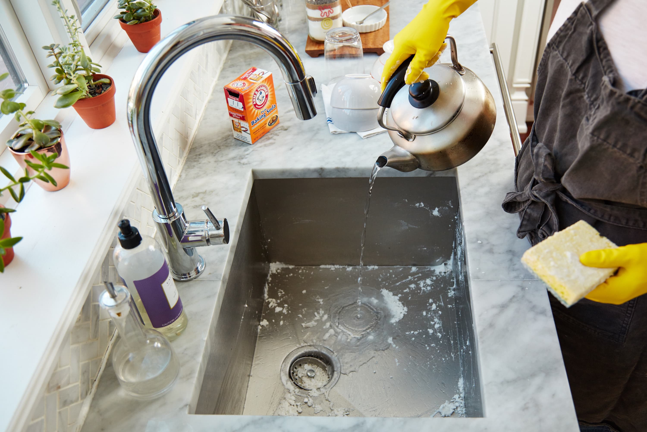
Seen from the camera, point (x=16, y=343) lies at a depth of 89.2 cm.
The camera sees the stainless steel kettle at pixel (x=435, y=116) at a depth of 108.5 cm.
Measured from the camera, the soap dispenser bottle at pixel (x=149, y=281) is 94.8 cm away.
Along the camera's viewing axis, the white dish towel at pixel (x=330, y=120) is 139.1 cm out.
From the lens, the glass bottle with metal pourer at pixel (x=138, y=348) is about 94.6 cm away.
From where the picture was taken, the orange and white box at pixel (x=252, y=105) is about 130.5 cm away.
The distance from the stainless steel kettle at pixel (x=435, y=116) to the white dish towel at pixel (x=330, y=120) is 34.7 cm.
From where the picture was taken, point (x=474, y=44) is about 159.2 cm away.
